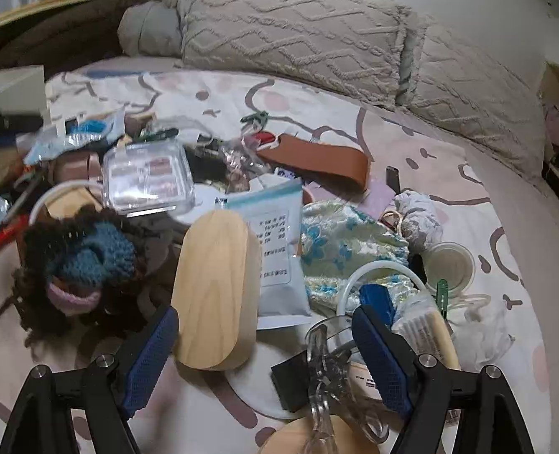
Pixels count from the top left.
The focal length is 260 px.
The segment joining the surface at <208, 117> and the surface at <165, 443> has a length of 385 mm.
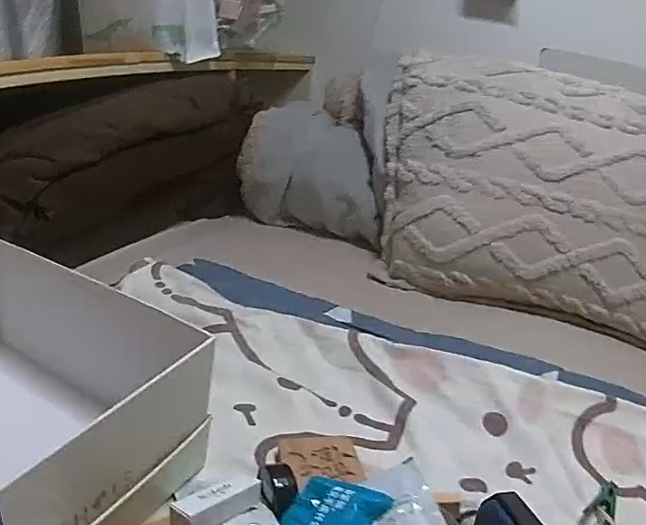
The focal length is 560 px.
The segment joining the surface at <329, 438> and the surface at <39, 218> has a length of 466 mm.
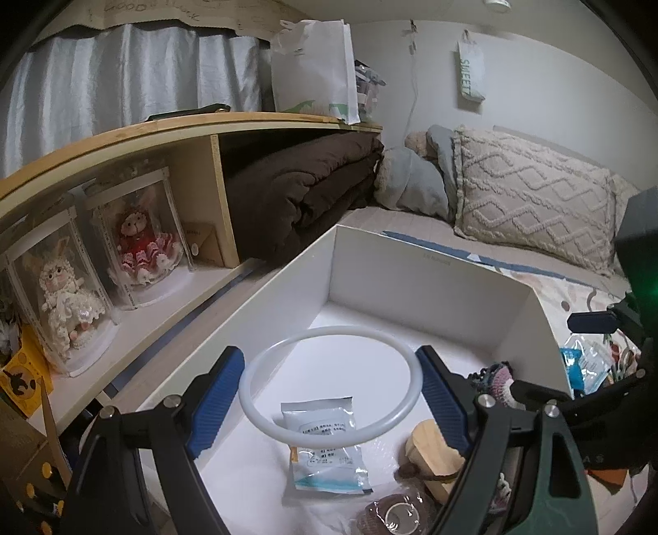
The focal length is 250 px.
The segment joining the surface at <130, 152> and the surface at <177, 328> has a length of 273 mm.
